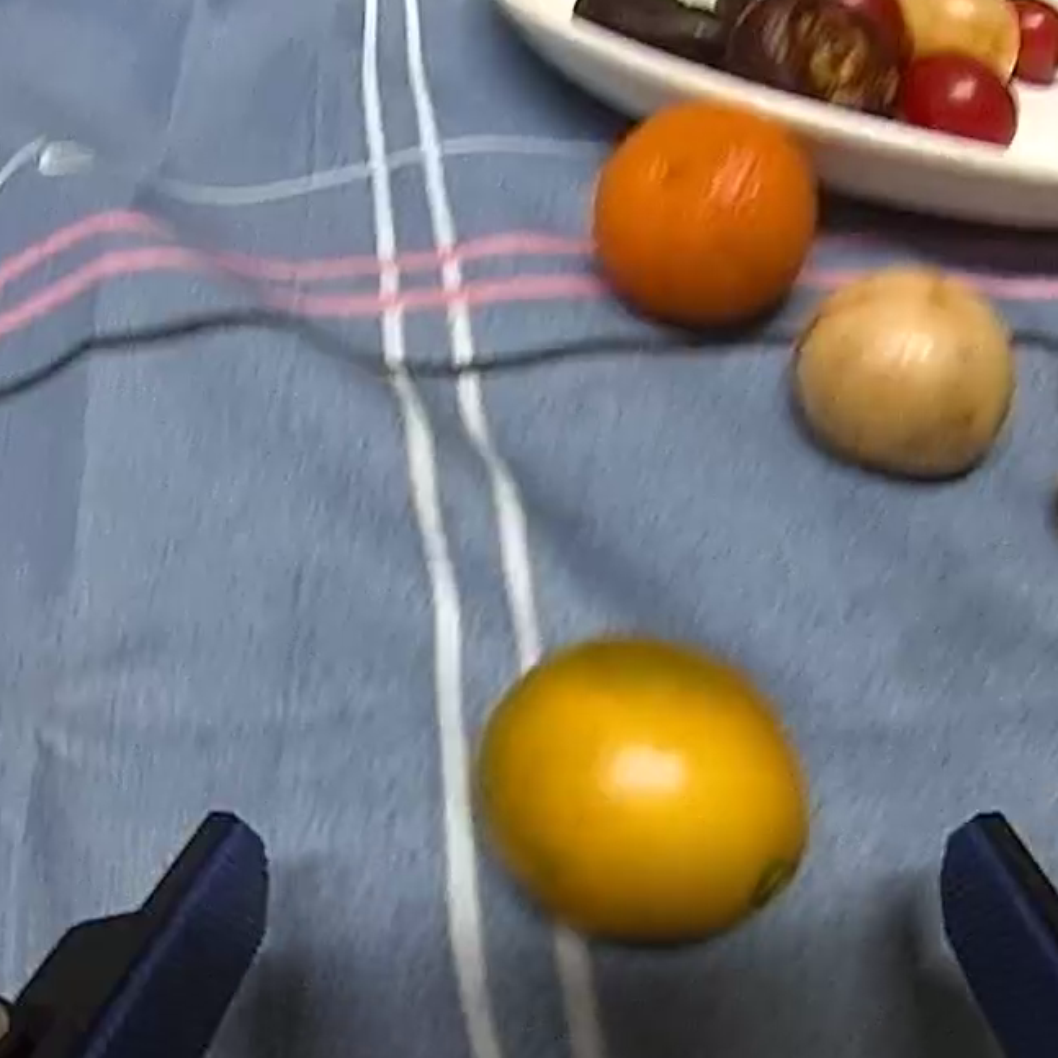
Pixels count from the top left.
Query: Turn the photo upside down with a half-turn. Is the yellow-orange fruit at pixel (643, 787) then to the left or right of the beige fruit at pixel (905, 370)?
[A] left [B] right
Result: B
Query: To swap the beige fruit at pixel (905, 370) and the yellow-orange fruit at pixel (643, 787), which way should someone at the camera slide the beige fruit at pixel (905, 370), right or left?
[A] left [B] right
Result: A
Query: Would the lens need a longer focus distance for the yellow-orange fruit at pixel (643, 787) than for the beige fruit at pixel (905, 370)?
[A] no [B] yes
Result: A
